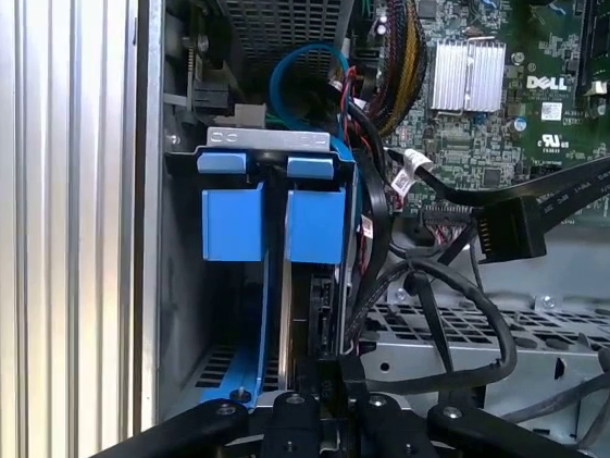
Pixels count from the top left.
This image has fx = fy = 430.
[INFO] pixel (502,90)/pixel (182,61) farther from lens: pixel (502,90)
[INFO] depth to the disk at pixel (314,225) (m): 0.156
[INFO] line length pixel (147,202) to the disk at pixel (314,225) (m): 0.058
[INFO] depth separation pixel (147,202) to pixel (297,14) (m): 0.031
